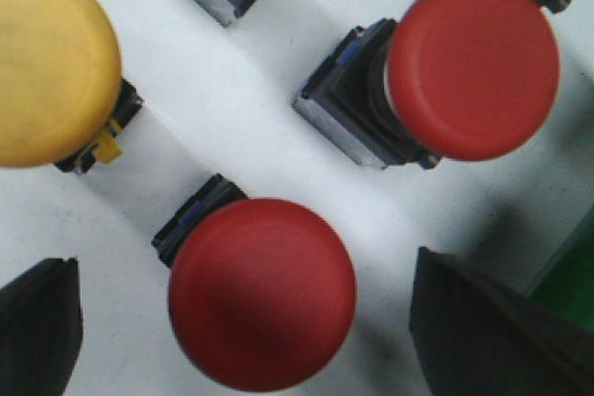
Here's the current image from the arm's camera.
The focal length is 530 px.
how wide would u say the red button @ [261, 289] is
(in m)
0.04

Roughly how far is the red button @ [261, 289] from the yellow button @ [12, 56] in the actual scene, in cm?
6

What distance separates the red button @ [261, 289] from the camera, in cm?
11

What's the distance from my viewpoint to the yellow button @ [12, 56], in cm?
10

